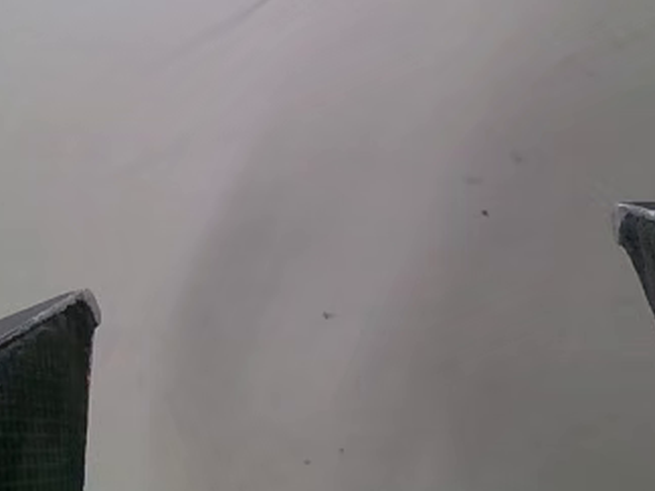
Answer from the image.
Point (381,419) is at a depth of 12.9 cm.
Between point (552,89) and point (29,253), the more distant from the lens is point (29,253).
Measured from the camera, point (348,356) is 13.4 cm away.
